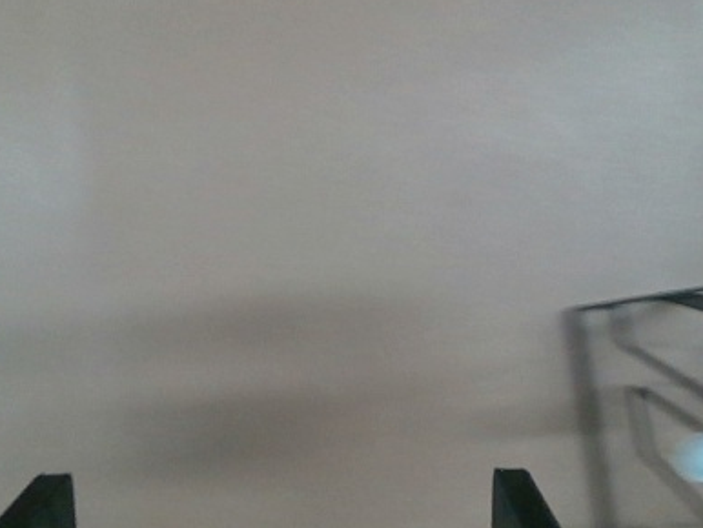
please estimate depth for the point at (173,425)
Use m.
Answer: I'd say 0.461 m.
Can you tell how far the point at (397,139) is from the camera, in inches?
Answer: The depth is 17.3 in.
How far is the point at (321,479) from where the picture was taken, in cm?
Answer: Close to 45.7 cm.
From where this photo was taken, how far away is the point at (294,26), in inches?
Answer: Somewhere near 17.2 in.
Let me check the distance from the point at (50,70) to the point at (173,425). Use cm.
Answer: My estimate is 24.6 cm.
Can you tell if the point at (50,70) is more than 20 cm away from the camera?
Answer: yes
